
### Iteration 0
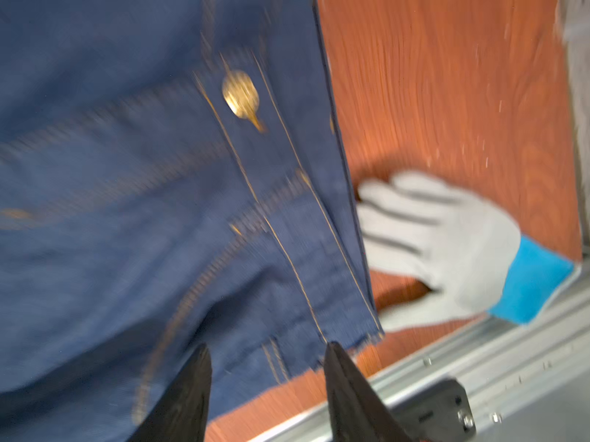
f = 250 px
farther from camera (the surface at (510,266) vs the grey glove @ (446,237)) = The surface at (510,266).
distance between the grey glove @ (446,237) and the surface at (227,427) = 24.0 cm.
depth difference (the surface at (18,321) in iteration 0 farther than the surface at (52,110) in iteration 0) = 3.0 cm.

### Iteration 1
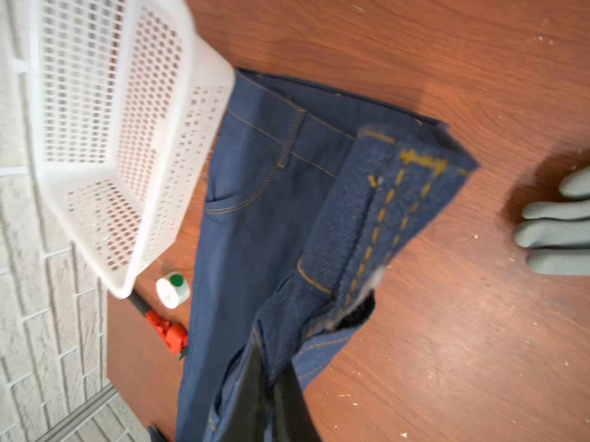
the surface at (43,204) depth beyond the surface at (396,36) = 18.3 cm.
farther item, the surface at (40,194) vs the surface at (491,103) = The surface at (40,194).
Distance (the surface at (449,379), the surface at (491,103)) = 23.6 cm.
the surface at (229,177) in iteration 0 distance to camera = 16.1 cm.
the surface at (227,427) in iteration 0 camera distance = 22.0 cm.

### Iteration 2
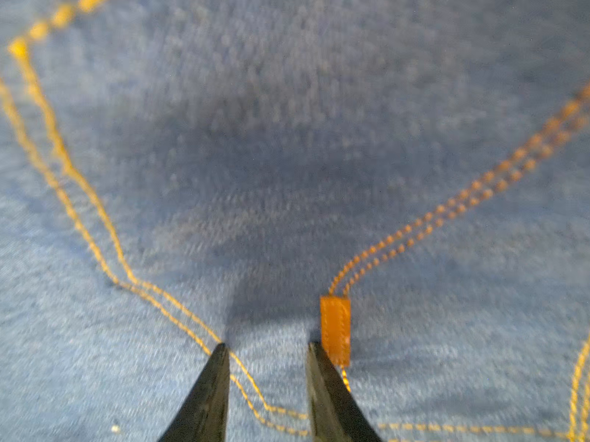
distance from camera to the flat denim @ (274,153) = 7.0 cm.

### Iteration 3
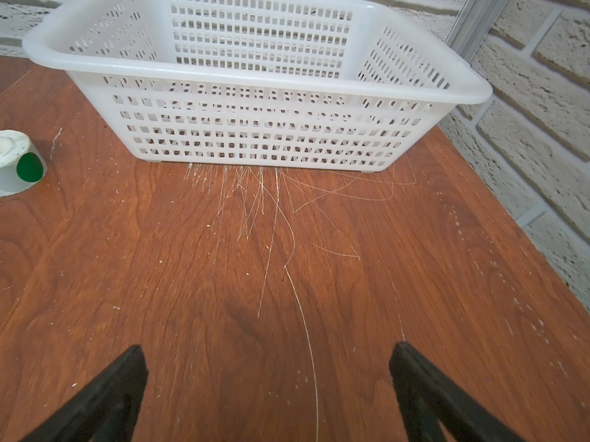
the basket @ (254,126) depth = 20.8 cm.
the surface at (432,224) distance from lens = 26.7 cm.
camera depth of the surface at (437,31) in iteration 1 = 19.4 cm.
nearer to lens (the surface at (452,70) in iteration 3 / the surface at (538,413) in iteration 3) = The surface at (538,413) in iteration 3.
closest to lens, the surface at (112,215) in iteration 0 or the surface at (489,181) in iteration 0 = The surface at (112,215) in iteration 0.
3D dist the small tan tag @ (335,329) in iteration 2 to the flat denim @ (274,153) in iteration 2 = 6.4 cm.
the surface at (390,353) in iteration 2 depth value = 10.2 cm.
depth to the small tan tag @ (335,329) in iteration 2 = 9.5 cm.
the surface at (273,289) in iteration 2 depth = 9.1 cm.
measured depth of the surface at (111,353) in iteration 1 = 69.2 cm.
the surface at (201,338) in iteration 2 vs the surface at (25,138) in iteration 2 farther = The surface at (201,338) in iteration 2.
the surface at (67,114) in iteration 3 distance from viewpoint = 26.6 cm.
